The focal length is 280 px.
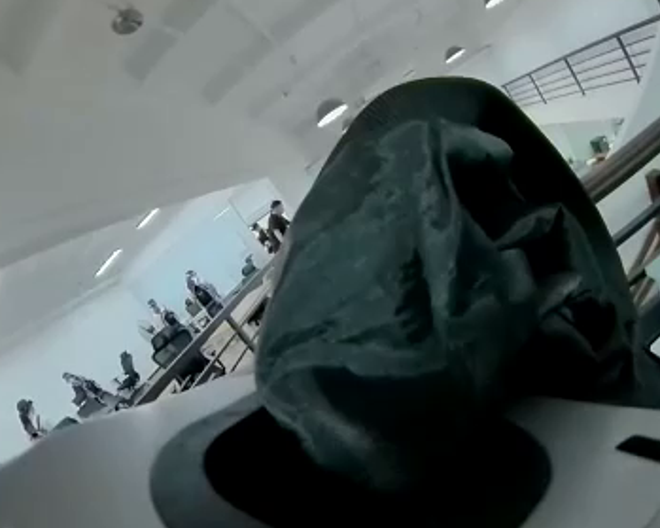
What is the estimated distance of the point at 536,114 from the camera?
222.29 inches

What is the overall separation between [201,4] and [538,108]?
295.34 inches

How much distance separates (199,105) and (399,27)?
421.1 cm

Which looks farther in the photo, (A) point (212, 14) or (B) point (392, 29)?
(B) point (392, 29)

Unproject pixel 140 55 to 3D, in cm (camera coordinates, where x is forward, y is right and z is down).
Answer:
(221.9, -203.8, -213.1)

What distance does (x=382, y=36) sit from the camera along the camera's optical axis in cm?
454.3

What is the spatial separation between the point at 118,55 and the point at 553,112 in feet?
26.732

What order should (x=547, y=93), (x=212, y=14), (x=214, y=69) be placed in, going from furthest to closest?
(x=547, y=93), (x=214, y=69), (x=212, y=14)

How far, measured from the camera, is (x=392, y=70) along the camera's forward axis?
572.7 centimetres

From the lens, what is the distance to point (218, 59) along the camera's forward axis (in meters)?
3.088

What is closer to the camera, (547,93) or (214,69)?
(214,69)

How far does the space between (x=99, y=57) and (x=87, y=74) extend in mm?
199

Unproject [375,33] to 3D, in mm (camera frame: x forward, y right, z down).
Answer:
(4330, 853, -4359)

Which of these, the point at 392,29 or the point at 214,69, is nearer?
the point at 214,69

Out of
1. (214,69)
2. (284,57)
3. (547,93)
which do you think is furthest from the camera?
(547,93)

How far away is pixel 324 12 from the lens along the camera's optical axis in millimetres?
3272

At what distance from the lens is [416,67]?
18.715ft

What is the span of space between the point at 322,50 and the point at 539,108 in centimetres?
551.0

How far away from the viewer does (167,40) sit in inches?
89.47

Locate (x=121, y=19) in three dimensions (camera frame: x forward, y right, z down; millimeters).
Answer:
(1031, -1180, -1305)

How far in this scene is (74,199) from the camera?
5.345ft

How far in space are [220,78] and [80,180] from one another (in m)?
2.741

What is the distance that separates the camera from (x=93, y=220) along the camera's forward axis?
1776 millimetres
